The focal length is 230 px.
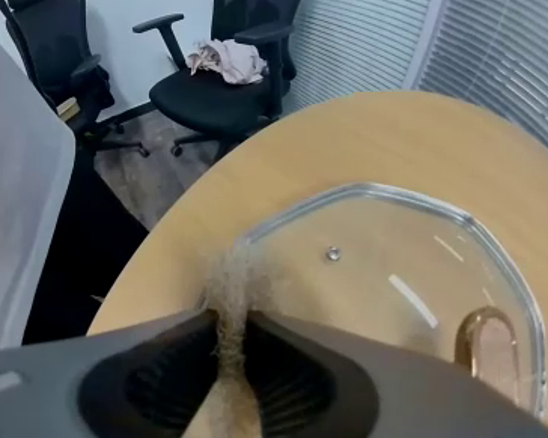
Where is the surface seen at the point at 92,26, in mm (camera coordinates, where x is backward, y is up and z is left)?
(-804, 1149, 1035)

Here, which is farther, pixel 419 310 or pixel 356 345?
pixel 419 310

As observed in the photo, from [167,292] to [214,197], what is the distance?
9.0 centimetres

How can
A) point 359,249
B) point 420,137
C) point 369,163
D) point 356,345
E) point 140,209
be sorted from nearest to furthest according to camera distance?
point 356,345 < point 359,249 < point 369,163 < point 420,137 < point 140,209

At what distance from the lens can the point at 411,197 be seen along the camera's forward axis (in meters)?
0.208

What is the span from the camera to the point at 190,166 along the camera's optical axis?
3.963 ft

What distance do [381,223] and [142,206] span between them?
3.765ft

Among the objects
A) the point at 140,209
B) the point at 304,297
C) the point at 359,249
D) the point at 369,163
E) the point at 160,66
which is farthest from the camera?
the point at 160,66

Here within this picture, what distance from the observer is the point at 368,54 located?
2.351ft

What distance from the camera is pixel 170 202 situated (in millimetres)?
1075

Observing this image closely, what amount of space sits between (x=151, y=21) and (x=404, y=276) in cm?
118.3

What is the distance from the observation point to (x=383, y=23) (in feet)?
1.942

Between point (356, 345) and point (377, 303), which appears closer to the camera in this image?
point (356, 345)

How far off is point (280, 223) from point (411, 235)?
0.390 ft

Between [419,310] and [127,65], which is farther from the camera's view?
[127,65]

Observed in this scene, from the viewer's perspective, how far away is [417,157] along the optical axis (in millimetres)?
255

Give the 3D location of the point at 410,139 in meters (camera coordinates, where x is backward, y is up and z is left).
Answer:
(-0.273, 0.100, -0.181)

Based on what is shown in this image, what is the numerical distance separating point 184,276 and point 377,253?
0.499 ft

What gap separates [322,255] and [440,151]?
234mm

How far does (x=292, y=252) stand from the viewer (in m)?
0.177

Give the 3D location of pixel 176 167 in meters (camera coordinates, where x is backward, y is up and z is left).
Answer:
(-1.197, 0.292, 0.551)

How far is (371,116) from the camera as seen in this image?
29.1 cm

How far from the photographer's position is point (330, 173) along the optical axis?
0.741 ft
